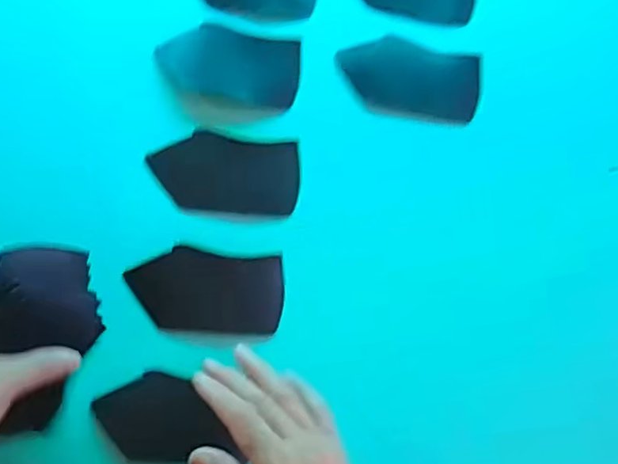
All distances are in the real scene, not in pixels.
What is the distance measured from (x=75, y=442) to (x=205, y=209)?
222 millimetres

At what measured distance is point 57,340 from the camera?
398 millimetres

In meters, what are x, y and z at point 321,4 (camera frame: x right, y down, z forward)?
(0.008, -0.214, 0.600)

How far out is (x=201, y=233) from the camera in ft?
1.709

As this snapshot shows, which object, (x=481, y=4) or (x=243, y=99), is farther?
(x=481, y=4)

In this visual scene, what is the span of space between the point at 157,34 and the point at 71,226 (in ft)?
0.642

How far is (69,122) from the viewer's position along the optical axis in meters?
0.534

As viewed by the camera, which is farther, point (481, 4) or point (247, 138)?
point (481, 4)

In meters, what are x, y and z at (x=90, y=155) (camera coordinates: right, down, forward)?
(-0.197, -0.069, 0.532)

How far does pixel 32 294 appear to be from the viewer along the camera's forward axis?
391 millimetres

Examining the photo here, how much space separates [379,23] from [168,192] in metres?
0.257

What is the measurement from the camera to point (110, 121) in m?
0.538

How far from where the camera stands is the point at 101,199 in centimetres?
52.3

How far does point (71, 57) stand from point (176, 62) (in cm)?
10.1

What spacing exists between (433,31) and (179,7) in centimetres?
24.3

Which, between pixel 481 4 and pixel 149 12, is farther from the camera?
pixel 481 4

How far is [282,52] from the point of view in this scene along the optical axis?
1.917 ft

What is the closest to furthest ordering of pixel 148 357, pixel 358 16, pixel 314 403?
pixel 314 403, pixel 148 357, pixel 358 16

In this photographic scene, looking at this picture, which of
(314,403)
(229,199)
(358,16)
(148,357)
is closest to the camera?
(314,403)

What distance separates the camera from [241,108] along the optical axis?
1.852 ft

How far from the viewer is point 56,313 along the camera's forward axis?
400mm

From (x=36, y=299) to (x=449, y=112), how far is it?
0.409m

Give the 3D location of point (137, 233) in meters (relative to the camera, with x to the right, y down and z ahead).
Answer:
(-0.148, 0.002, 0.512)
